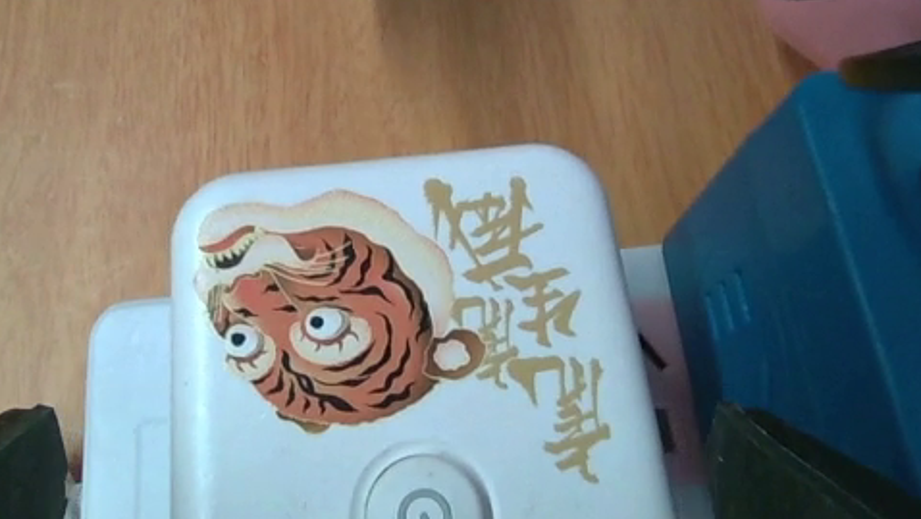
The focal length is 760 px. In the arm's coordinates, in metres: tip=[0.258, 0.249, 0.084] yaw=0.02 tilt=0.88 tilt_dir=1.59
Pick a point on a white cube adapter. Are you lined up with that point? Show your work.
White cube adapter: at (413, 381)
Going straight down, the gripper lands at: (382, 450)
Offset right in the picture ≈ 0.003 m
Offset up in the picture ≈ 0.007 m
Picture right, in the arm's axes = (cos(yaw), sin(yaw)) = (cos(0.02), sin(0.02)) = (1.000, 0.020)
Picture up, in the arm's axes = (-sin(yaw), cos(yaw)) = (-0.020, 1.000)
Move = offset right × picture right + offset up × picture up = 0.003 × (1.000, 0.020) + 0.007 × (-0.020, 1.000) = (0.003, 0.007) m
Target = tip + move = (0.258, 0.249) + (0.003, 0.007) = (0.261, 0.256) m
Length of the move = √(0.003² + 0.007²) = 0.008 m
Lined up (within 0.02 m)? 0.008 < 0.02, so yes
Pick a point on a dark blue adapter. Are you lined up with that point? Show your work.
Dark blue adapter: at (808, 303)
Going straight down, the gripper lands at: (382, 450)
Offset right in the picture ≈ 0.056 m
Offset up in the picture ≈ 0.019 m
Picture right, in the arm's axes = (cos(yaw), sin(yaw)) = (cos(0.02), sin(0.02)) = (1.000, 0.020)
Picture up, in the arm's axes = (-sin(yaw), cos(yaw)) = (-0.020, 1.000)
Move = offset right × picture right + offset up × picture up = 0.056 × (1.000, 0.020) + 0.019 × (-0.020, 1.000) = (0.056, 0.020) m
Target = tip + move = (0.258, 0.249) + (0.056, 0.020) = (0.314, 0.269) m
Length of the move = √(0.056² + 0.020²) = 0.059 m
Lined up (within 0.02 m)? 0.059 ≥ 0.02, so no
